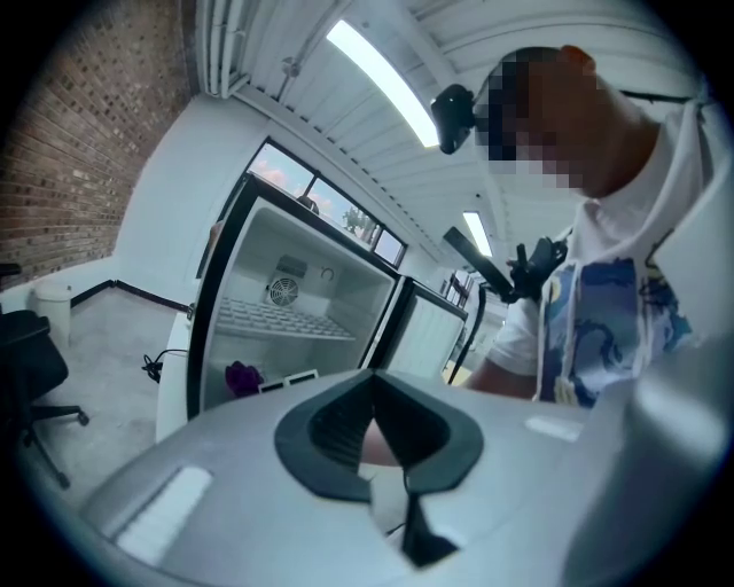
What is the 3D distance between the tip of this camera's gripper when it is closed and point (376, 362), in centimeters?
33.7

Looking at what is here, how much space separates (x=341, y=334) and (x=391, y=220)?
10.625ft

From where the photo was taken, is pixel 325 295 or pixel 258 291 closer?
pixel 258 291

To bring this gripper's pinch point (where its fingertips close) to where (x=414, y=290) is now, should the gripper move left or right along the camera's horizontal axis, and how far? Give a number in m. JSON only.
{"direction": "right", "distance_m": 0.106}

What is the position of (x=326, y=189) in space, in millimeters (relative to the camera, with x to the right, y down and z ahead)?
(-689, -1554, 2537)

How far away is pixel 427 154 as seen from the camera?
1.623 m

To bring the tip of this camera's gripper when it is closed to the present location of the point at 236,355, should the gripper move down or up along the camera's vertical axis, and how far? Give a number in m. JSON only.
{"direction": "down", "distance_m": 0.144}

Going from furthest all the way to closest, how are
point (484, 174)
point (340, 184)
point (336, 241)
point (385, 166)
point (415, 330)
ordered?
point (340, 184), point (385, 166), point (484, 174), point (415, 330), point (336, 241)

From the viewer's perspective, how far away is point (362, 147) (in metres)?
1.897

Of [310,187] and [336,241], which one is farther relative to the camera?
[310,187]

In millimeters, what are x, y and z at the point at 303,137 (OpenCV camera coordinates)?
(-858, -1950, 1761)

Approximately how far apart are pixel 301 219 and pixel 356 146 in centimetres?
244.7

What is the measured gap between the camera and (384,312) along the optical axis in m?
0.440

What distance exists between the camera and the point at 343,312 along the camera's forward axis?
50.7 cm

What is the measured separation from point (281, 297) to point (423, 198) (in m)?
2.755

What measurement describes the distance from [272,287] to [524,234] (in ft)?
10.010

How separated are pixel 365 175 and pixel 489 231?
219.1 cm

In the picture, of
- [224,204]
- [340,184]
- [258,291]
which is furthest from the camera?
[340,184]

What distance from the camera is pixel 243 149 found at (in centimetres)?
152.9

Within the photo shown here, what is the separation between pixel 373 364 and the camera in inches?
16.44

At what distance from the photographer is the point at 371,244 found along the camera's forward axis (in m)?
3.426

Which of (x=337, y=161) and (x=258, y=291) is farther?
(x=337, y=161)

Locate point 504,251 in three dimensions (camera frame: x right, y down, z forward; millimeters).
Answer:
(2377, -602, 2563)

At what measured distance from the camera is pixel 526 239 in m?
2.005

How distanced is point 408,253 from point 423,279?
0.816 m

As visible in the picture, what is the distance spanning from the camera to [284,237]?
39.0 centimetres

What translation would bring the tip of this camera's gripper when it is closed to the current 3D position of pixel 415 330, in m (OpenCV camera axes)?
(0.121, 0.071, 0.348)
